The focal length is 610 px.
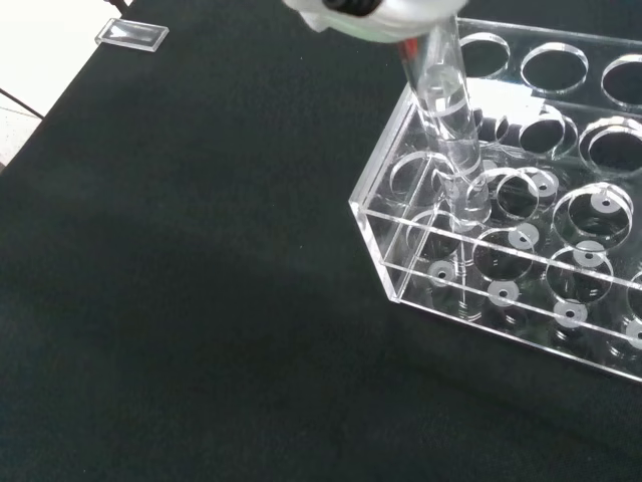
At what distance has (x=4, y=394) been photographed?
0.270 m

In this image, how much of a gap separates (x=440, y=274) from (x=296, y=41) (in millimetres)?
161

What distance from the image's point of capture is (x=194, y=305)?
0.877 ft

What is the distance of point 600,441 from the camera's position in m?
0.204

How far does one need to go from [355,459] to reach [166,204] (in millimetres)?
152

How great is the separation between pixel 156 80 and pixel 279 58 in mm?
71

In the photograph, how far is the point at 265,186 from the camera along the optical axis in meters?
0.289

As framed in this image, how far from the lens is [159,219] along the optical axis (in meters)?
0.295

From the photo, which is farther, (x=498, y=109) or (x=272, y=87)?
(x=272, y=87)

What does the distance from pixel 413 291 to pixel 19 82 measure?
64.32 inches

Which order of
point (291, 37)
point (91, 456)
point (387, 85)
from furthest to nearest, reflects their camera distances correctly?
point (291, 37), point (387, 85), point (91, 456)

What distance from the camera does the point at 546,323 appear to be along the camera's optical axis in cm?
22.5

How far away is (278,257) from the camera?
268mm

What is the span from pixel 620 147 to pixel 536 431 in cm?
12.0

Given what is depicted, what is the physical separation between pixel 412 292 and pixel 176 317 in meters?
0.103

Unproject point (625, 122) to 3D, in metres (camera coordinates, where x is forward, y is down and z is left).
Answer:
(0.255, -0.049, -0.124)

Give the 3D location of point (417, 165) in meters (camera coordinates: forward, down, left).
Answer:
(0.214, -0.027, -0.033)

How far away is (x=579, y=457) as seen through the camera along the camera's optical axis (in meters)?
0.203

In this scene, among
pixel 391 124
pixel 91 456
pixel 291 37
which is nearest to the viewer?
pixel 391 124

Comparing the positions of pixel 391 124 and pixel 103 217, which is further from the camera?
pixel 103 217

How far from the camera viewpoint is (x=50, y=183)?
1.063 feet

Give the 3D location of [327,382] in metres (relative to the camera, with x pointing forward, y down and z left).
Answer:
(0.236, 0.054, -0.001)

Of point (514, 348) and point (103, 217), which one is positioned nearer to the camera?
point (514, 348)
